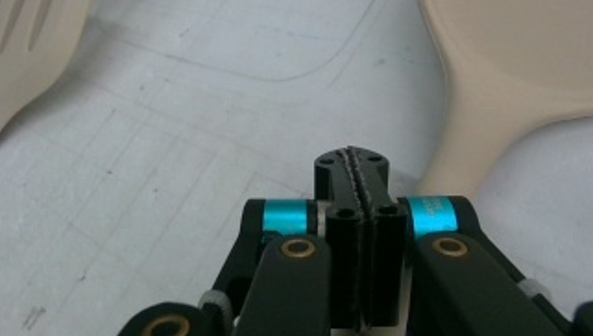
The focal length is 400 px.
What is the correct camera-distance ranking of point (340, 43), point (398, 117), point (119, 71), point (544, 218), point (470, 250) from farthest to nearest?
point (119, 71) → point (340, 43) → point (398, 117) → point (544, 218) → point (470, 250)

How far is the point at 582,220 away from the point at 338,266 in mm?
68

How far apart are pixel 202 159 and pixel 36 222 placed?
7.2 cm

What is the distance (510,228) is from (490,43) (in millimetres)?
52

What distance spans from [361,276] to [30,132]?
173mm

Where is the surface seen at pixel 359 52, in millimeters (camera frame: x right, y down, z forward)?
(23, -41, 143)

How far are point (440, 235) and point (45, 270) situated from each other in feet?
0.458

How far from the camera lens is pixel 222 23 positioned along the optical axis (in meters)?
0.174

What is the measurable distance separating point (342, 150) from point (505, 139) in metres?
0.047

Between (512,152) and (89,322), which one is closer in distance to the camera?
(512,152)

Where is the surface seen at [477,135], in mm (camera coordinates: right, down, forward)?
(50, -9, 110)

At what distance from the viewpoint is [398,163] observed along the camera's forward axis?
0.395 feet

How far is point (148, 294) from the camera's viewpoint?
0.128m

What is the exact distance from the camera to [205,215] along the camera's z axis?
0.134 meters

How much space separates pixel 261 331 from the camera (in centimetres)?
5.1

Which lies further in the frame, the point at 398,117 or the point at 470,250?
the point at 398,117

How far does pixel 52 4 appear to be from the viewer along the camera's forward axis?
16.7 centimetres

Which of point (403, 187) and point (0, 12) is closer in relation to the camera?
point (403, 187)

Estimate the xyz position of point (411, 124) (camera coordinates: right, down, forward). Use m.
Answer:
(0.036, -0.014, 0.125)

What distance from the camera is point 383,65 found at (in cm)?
13.8

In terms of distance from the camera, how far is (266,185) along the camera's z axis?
0.430ft

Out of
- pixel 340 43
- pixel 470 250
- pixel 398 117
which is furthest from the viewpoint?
pixel 340 43

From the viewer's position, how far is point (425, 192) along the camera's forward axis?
95 millimetres
